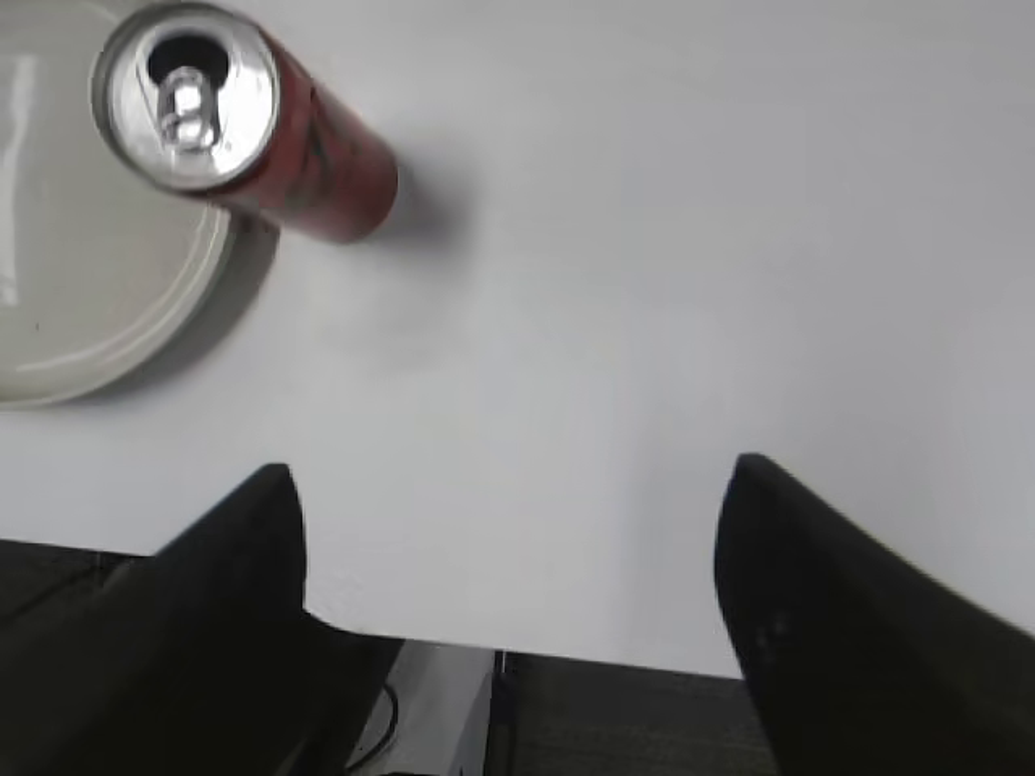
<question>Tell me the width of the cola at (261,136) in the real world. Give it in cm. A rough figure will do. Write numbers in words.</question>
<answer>Five centimetres.</answer>
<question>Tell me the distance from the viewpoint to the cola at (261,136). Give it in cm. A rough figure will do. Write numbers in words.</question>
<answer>Twenty-two centimetres.</answer>
